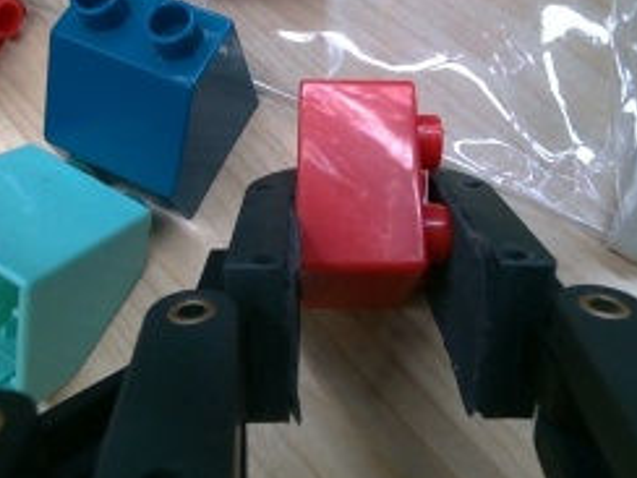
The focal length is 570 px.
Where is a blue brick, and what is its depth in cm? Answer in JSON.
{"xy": [150, 97], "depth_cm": 10.1}
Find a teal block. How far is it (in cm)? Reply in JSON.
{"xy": [16, 239], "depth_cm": 9.0}
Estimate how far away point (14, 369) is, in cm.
10.1
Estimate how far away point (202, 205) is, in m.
0.120
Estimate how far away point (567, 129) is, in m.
0.120
